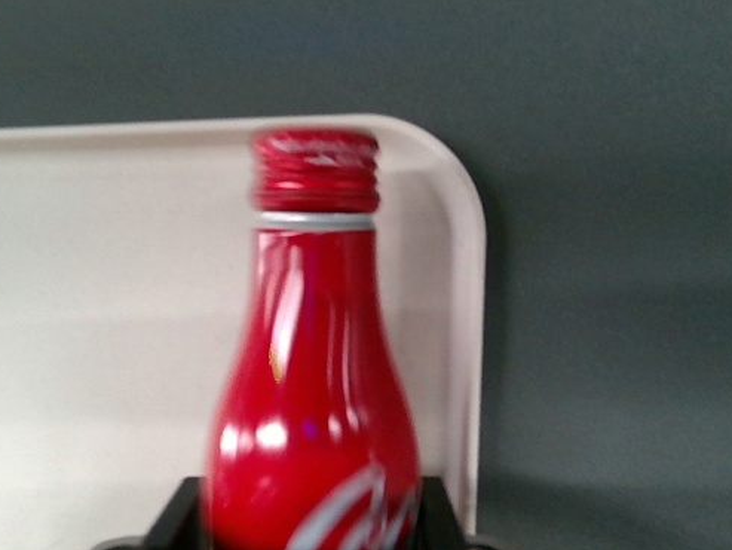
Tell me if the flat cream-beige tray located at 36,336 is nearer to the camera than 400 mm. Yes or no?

yes

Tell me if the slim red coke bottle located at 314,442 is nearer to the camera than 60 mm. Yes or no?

no

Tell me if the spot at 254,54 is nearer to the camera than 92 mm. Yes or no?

no

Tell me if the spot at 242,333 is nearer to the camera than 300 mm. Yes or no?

yes

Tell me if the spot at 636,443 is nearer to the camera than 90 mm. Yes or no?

no

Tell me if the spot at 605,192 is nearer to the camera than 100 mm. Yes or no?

no

